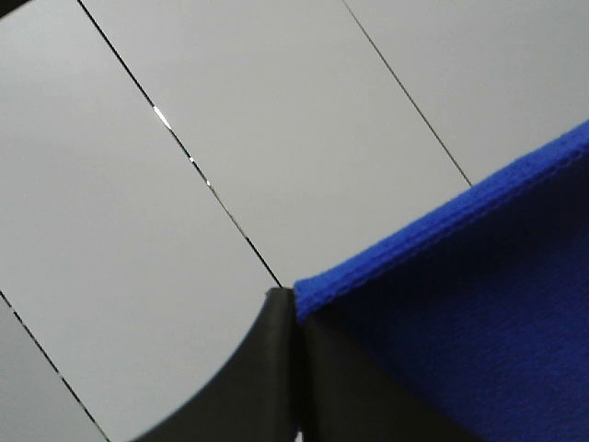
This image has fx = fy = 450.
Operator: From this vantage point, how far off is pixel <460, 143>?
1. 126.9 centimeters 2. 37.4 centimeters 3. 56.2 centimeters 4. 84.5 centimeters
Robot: 4
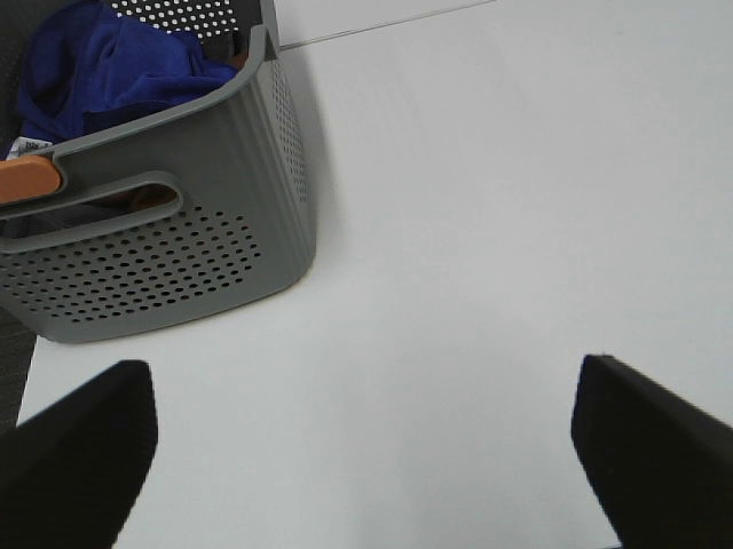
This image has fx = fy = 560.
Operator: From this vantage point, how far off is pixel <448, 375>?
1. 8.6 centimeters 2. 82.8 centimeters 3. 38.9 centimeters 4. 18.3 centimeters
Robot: 3
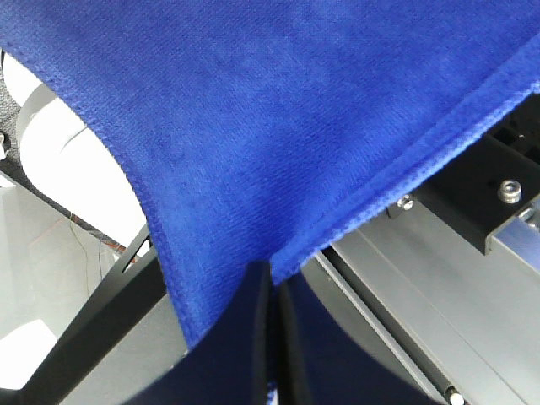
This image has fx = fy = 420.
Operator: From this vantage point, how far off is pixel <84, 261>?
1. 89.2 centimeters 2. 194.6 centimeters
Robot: 1
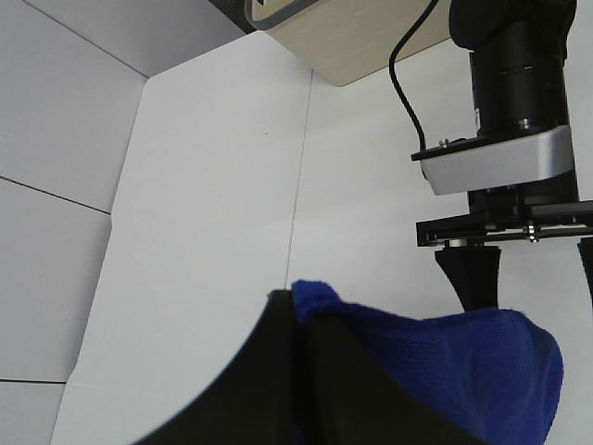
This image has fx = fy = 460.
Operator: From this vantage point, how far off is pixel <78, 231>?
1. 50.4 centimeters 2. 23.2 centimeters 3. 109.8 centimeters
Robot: 3
